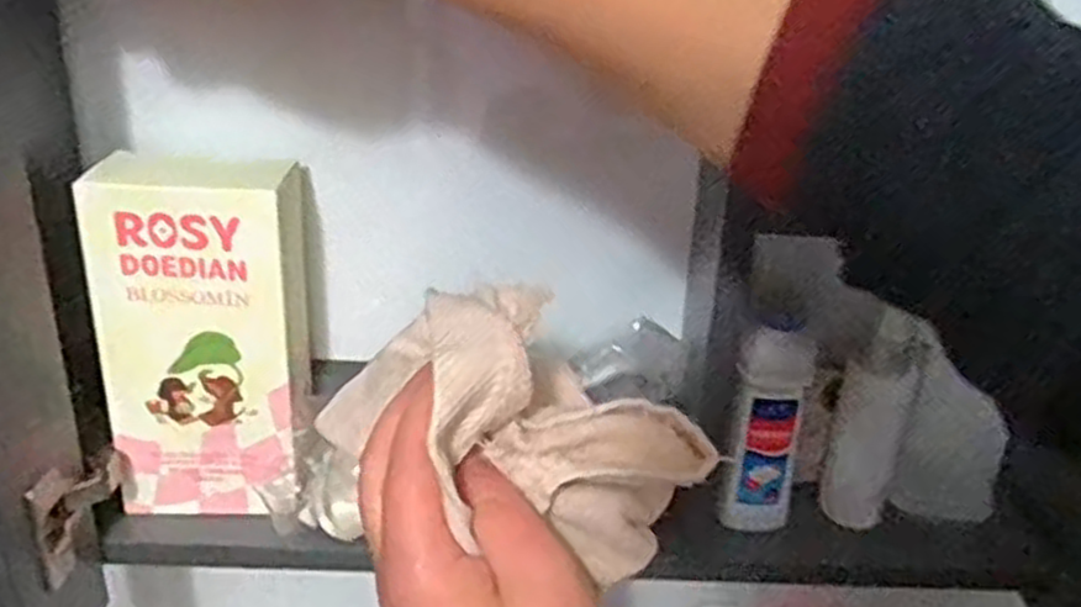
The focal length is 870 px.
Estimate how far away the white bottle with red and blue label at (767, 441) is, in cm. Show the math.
Endpoints: (783, 325), (753, 534)
Actual size ≈ 11.6 cm
Size in the image = √((783 − 753)² + (534 − 325)²) = 211 px
Depth = focal length × actual size ÷ size in the image = 870 × 11.6 ÷ 211 = 47.8 cm
